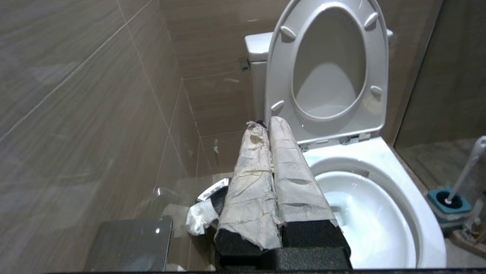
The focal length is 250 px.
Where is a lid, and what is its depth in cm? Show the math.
Location: (326, 90)
Endpoints: (267, 72), (387, 72)
Size in pixels = 387 - 267 = 120 px
True size: about 36.7 cm
Depth = focal length * true size / size in pixels = 250 * 36.7 / 120 = 76.5 cm
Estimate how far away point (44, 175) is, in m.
0.286
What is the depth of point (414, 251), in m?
0.638
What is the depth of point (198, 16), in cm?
90.0
